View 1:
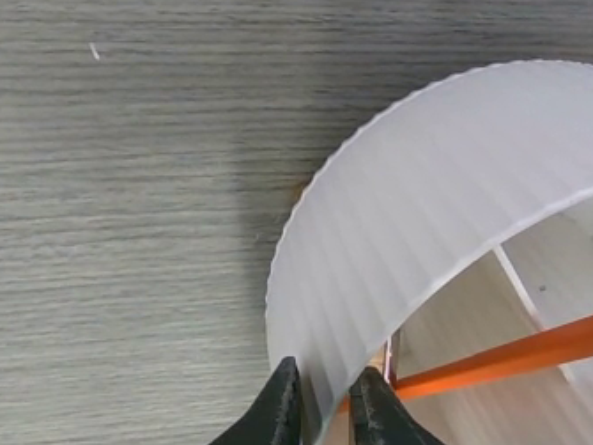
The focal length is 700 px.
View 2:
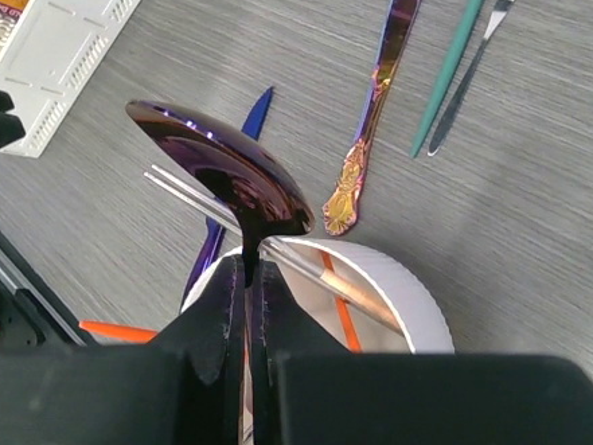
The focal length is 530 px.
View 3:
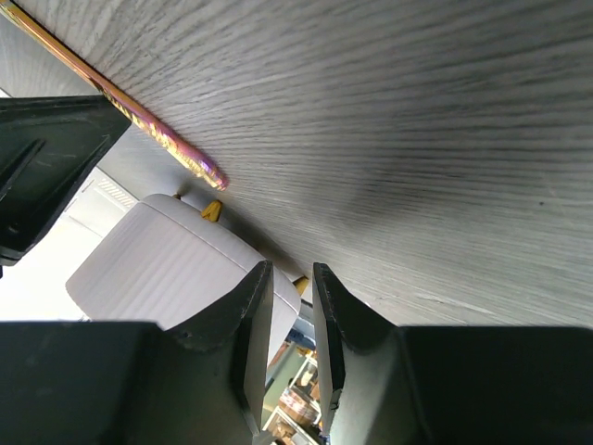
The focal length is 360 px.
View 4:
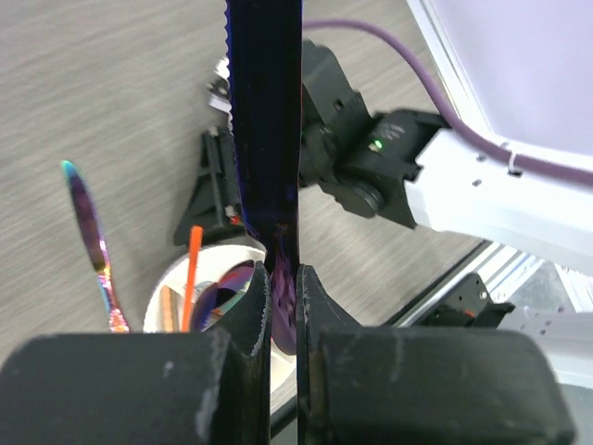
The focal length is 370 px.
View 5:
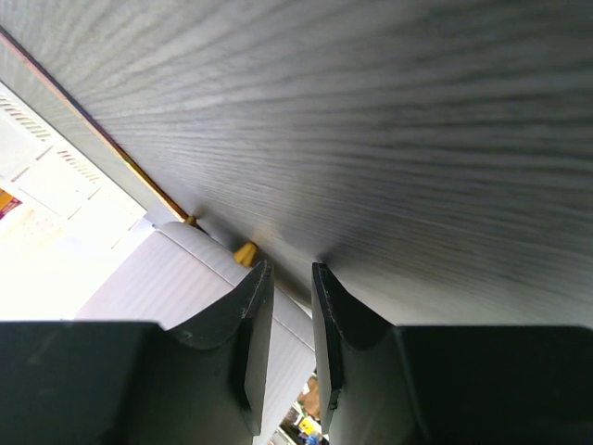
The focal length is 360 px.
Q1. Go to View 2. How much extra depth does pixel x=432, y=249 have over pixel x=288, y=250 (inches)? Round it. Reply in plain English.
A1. Pixel x=432, y=249 is farther from the camera than pixel x=288, y=250 by 2 in.

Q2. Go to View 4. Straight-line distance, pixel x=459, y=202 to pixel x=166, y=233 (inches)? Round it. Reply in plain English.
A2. The estimated distance from pixel x=166, y=233 to pixel x=459, y=202 is 12 in.

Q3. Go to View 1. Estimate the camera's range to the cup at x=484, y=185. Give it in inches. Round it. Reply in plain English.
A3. From the lens, the cup at x=484, y=185 is about 5 in away.

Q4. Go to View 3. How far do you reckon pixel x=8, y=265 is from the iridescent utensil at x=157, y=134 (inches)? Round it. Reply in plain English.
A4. Measured point to point, pixel x=8, y=265 and the iridescent utensil at x=157, y=134 are 4 in apart.

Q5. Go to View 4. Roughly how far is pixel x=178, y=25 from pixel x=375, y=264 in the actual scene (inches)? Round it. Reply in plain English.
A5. The distance from pixel x=178, y=25 to pixel x=375, y=264 is 15 in.

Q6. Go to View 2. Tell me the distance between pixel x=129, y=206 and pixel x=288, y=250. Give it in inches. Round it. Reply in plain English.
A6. In the real scene, pixel x=129, y=206 and pixel x=288, y=250 are separated by 9 in, point to point.

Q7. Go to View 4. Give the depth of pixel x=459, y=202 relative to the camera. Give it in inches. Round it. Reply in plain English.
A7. Pixel x=459, y=202 sits 9 in from the camera.

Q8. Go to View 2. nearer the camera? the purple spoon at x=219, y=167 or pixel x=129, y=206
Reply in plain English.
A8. In the depth comparison of the purple spoon at x=219, y=167 and pixel x=129, y=206, the closer one is the purple spoon at x=219, y=167.

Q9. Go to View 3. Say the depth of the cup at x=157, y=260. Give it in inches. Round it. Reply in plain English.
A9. The cup at x=157, y=260 has a depth from the camera of 8 in.

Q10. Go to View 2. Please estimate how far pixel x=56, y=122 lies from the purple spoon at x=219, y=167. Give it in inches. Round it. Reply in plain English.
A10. The estimated distance from the purple spoon at x=219, y=167 to pixel x=56, y=122 is 18 in.

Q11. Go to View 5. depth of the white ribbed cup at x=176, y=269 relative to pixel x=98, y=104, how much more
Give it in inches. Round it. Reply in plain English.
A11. The additional distance from the camera to the white ribbed cup at x=176, y=269, beyond pixel x=98, y=104, is 1 in.

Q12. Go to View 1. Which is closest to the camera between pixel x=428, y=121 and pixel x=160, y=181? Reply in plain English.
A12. Checking pixel x=428, y=121 against pixel x=160, y=181, the one with less depth is pixel x=428, y=121.

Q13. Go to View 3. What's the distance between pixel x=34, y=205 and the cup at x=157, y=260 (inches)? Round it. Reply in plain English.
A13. Pixel x=34, y=205 and the cup at x=157, y=260 are 3 in apart.

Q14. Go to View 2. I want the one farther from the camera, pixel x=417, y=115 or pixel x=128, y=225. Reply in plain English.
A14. When pixel x=417, y=115 and pixel x=128, y=225 are compared by camera distance, the farther is pixel x=128, y=225.

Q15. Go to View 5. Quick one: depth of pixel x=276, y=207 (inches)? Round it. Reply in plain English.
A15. The distance between the lens and pixel x=276, y=207 is 5 in.

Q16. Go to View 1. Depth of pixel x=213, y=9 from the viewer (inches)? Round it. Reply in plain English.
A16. Pixel x=213, y=9 appears at a camera distance of 7 in.

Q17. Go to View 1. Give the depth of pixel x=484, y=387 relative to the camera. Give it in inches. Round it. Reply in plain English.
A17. The picture puts pixel x=484, y=387 at a depth of 6 in.

